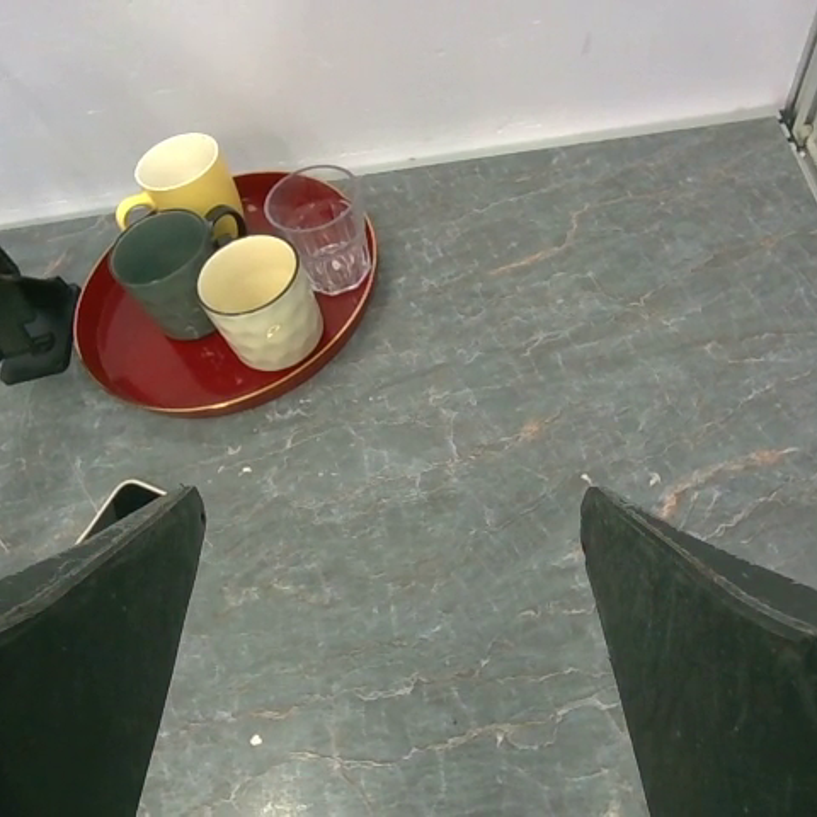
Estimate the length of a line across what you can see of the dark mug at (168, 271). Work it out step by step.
Real span ≈ 10.0 cm
Opposite edges: (153, 319), (189, 211)
Span in the image = √((189 − 153)² + (319 − 211)²) = 114 px
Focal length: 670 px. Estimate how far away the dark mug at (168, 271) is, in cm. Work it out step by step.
Distance = focal length × real span / span in the image = 670 × 10.0 / 114 = 58.8 cm
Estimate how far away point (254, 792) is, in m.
0.414
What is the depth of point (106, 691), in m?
0.100
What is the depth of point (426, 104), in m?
0.683
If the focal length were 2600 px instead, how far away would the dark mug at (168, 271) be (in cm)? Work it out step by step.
Distance = focal length × real span / span in the image = 2600 × 10.0 / 114 = 228.1 cm
